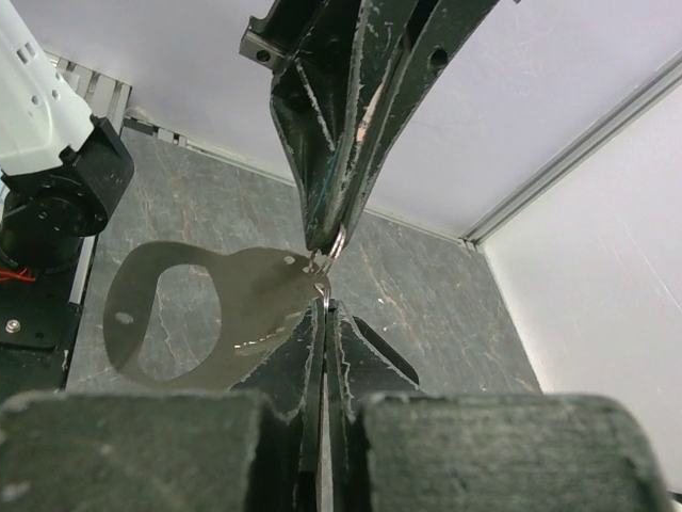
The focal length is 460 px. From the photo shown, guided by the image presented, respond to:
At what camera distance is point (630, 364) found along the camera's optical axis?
70.6 cm

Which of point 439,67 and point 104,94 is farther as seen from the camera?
point 104,94

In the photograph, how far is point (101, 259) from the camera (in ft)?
1.510

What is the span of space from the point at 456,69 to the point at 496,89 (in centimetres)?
8.1

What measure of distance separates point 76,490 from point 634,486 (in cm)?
3.6

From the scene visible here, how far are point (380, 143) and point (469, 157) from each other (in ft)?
2.349

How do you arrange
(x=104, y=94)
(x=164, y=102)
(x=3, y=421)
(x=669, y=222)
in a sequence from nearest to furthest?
(x=3, y=421)
(x=104, y=94)
(x=164, y=102)
(x=669, y=222)

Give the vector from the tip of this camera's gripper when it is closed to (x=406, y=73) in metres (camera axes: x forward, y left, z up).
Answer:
(0.014, -0.028, 0.082)

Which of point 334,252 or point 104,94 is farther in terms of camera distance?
point 104,94

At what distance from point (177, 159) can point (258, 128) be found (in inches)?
6.18

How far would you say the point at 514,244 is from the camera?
93.0 centimetres

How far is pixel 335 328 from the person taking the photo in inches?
4.54

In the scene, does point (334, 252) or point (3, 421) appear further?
point (334, 252)

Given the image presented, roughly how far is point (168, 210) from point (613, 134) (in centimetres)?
74.2

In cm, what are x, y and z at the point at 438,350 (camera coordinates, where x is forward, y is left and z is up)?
(68.1, -14.3, -13.9)

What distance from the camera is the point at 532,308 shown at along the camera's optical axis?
864mm

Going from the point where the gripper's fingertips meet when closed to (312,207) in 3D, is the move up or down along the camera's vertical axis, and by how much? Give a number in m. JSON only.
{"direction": "up", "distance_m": 0.035}

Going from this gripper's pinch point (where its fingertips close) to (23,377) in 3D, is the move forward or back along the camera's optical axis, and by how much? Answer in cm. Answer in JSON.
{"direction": "forward", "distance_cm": 21.0}

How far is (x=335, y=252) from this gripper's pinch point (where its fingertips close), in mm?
27

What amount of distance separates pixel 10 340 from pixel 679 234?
0.843m

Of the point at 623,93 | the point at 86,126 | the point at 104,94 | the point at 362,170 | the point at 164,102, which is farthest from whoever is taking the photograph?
the point at 623,93

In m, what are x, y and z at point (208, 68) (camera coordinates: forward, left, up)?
(0.632, 0.184, 0.259)

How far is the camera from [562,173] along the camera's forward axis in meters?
0.865

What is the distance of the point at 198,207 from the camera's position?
57.7cm

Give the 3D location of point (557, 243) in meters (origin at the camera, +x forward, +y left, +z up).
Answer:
(0.851, -0.398, 0.022)

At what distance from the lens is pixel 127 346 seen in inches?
16.68

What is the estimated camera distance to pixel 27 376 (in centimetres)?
36.1
